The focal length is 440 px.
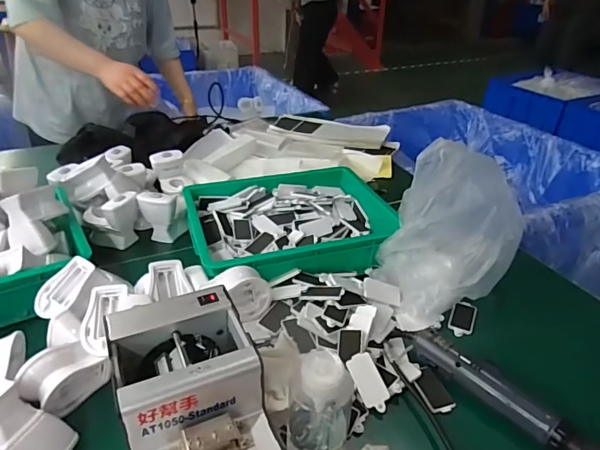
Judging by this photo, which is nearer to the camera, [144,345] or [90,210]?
[144,345]

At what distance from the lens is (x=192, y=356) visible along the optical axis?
46.0cm

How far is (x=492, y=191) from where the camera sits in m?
0.603

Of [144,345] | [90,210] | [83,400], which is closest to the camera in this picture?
[144,345]

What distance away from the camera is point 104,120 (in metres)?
1.238

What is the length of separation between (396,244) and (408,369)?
0.631ft

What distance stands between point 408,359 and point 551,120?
208.3 centimetres

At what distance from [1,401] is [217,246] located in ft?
1.177

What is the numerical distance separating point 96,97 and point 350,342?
1014 millimetres

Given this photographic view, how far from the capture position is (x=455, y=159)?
610 mm

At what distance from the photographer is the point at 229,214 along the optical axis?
78.0 cm

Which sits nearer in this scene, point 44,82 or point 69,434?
point 69,434

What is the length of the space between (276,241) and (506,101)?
2.105m

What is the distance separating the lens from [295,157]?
3.306ft

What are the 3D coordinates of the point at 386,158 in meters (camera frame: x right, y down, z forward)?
(0.202, -0.156, 1.036)

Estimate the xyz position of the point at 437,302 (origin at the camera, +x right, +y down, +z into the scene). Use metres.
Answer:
(0.191, 0.108, 0.620)

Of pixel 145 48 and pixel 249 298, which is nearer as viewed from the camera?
pixel 249 298

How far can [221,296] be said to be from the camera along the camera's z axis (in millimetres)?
468

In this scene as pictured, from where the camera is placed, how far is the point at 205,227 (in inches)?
29.25

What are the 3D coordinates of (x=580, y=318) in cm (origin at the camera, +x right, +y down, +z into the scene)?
(42.9, 14.3, 68.6)

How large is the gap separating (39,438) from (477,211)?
57.9 centimetres

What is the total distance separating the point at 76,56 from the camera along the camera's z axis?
97.2cm

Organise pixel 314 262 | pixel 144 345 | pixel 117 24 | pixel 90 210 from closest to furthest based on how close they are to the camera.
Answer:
pixel 144 345 → pixel 314 262 → pixel 90 210 → pixel 117 24
